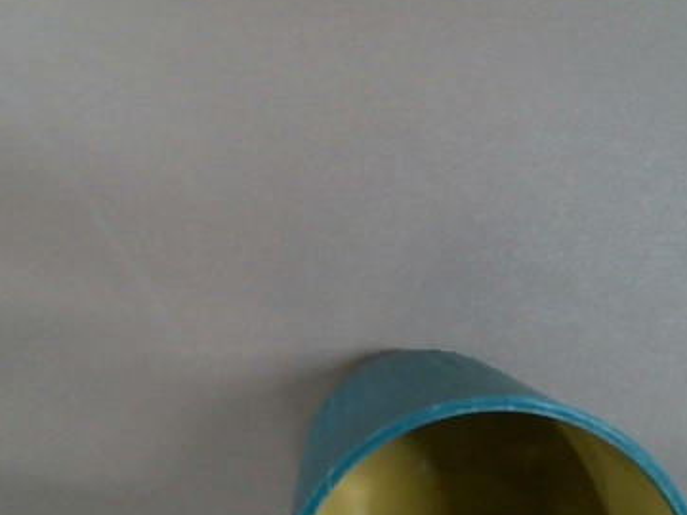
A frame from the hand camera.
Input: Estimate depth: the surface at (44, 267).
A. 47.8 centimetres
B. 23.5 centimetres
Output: B. 23.5 centimetres
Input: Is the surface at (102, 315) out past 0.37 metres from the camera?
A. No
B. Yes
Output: A. No
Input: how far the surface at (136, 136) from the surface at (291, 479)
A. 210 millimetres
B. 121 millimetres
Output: B. 121 millimetres
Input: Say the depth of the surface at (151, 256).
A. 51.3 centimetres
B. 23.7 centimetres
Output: B. 23.7 centimetres
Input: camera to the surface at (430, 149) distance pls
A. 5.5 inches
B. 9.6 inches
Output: B. 9.6 inches
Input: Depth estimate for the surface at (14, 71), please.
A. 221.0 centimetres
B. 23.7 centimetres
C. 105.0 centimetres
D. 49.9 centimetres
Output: B. 23.7 centimetres
